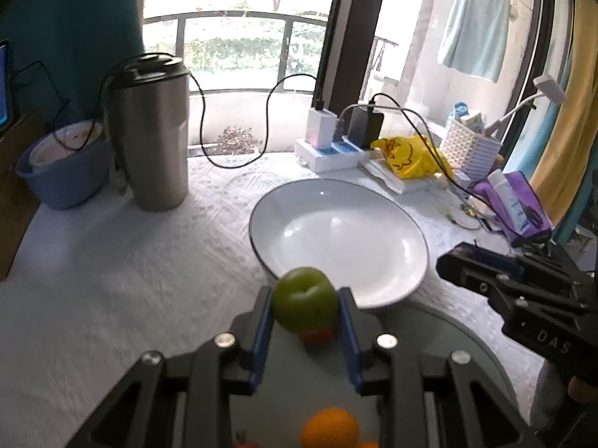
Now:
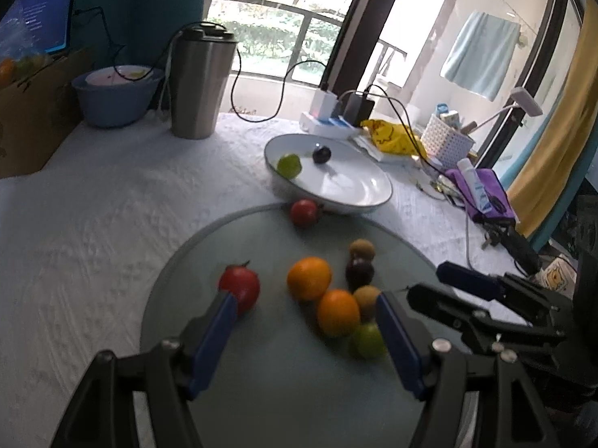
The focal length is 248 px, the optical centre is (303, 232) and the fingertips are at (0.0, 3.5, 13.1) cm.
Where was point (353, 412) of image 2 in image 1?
out of view
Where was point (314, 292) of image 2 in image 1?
out of view
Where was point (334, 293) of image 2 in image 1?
out of view
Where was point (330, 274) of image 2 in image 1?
[356, 426]
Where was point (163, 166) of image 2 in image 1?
[127, 264]
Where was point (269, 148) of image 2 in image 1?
[255, 221]
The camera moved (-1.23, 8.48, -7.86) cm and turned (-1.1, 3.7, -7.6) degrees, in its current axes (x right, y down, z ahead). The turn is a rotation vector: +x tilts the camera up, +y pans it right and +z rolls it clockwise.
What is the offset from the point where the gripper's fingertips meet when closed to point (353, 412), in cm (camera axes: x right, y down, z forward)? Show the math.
Match in image 1: out of view, so can't triangulate
Estimated depth ~ 13.9 cm
Right of the camera ~ 3.5 cm
Down from the camera ~ 12.7 cm
From the fingertips = (right, down, depth) - fingertips = (3.5, 12.7, 13.9) - (0.0, 3.5, 13.1) = (3.5, 9.2, 0.8) cm
Between the fingers? no
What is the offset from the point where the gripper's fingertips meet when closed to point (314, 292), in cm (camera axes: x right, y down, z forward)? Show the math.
Match in image 1: out of view, so can't triangulate
Estimated depth ~ 18.0 cm
Right of the camera = (x - centre x) * depth / focal length = (314 - 303) * 18.0 / 248 = 0.8 cm
Down from the camera = (y - centre y) * depth / focal length = (292 - 232) * 18.0 / 248 = 4.4 cm
From the fingertips = (right, down, depth) - fingertips = (0.8, 4.4, 18.0) - (0.0, 3.5, 13.1) = (0.8, 0.9, 4.9) cm
Between the fingers? no
